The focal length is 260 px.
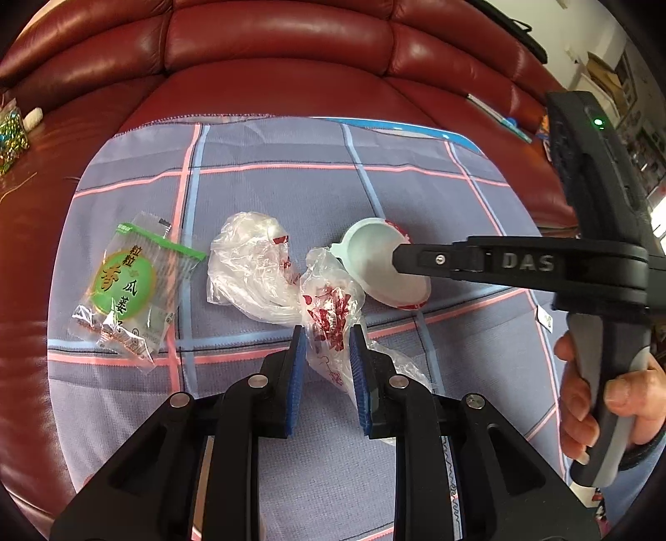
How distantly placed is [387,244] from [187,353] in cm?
14.8

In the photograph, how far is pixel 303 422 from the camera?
0.432 ft

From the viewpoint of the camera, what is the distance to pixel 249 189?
7.97 inches

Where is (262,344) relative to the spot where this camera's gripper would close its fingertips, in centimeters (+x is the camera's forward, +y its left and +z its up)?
(1.8, 3.8, -1.0)

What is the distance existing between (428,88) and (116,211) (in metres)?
0.918

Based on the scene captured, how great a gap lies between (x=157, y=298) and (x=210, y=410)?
9.9cm

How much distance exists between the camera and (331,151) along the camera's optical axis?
247 millimetres

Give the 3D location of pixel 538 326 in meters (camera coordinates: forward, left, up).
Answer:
(0.203, -0.232, -0.061)

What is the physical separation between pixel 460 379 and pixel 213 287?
181mm

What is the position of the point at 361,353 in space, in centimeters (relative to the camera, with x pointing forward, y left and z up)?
(9.2, -1.3, -3.1)

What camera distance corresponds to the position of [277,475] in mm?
112

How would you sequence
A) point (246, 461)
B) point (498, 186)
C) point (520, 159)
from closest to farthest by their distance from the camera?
1. point (246, 461)
2. point (498, 186)
3. point (520, 159)

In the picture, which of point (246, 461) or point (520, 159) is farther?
point (520, 159)

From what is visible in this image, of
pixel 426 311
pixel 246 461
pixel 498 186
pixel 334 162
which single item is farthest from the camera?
pixel 498 186

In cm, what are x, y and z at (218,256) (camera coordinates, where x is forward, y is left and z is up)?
(12.1, 5.4, 0.7)

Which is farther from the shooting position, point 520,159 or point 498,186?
point 520,159

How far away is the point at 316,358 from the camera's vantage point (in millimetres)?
122

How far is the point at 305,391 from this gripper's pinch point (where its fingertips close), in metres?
0.041

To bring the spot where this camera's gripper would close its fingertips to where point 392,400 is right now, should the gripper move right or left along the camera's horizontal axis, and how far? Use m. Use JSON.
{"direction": "right", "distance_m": 0.021}

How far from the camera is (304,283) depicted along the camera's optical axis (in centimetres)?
12.0

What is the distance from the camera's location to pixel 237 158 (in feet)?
0.707

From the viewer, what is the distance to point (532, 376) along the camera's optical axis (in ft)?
0.572

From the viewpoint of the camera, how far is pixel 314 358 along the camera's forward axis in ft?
0.402

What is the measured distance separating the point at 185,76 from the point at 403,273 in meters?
0.655

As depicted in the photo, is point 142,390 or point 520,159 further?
point 520,159

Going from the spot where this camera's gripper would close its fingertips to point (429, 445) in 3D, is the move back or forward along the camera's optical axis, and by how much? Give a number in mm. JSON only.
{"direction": "back", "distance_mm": 82}

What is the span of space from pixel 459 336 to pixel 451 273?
0.275 ft
